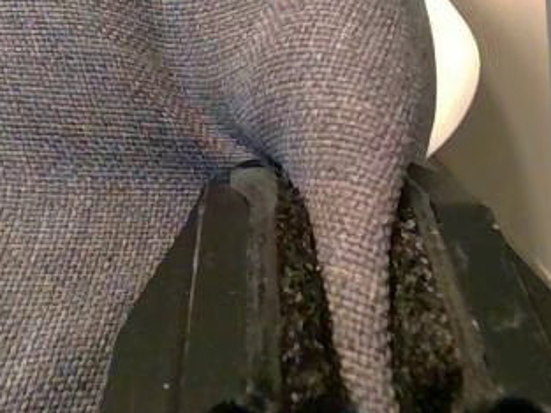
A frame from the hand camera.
> I'd like the distance from the camera to pixel column 243, row 252. In m, please.
0.071 metres.
> What distance is pixel column 139, row 9 from the camera at in m?
0.104 metres.
> Give an estimate of the distance between pixel column 340, row 345 and pixel column 206, row 27. In m, please.
0.052 metres.
> what depth is pixel column 298, row 102 at
In m, please.
0.083 metres.
> How far does the camera sit from pixel column 87, row 318 in m?
0.093 metres.
> Pixel column 340, row 345 nearer to the lens than pixel column 95, row 185?
Yep.
> What's the distance from my viewpoint to pixel column 206, row 27 in m?
0.100 metres.
